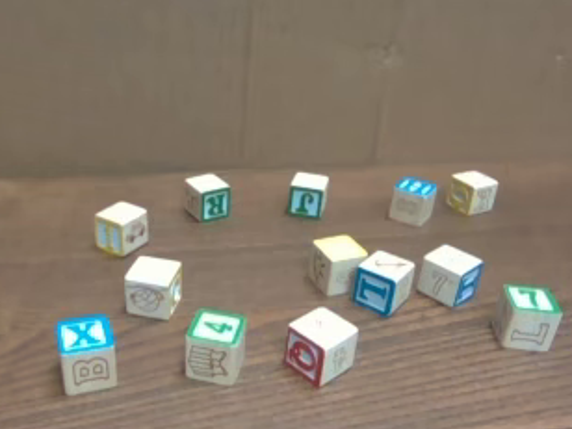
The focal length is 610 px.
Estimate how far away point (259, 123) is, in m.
0.63
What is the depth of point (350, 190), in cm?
60.2
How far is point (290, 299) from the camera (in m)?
0.43
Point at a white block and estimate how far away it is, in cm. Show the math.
Position in the image: (322, 337)
Edges: (291, 322), (349, 366)
Size in pixels = √((349 - 291)² + (366 - 322)²) = 73 px
Physical size ≈ 4.4 cm
Depth = focal length × physical size / size in pixels = 610 × 4.4 / 73 = 36.8 cm
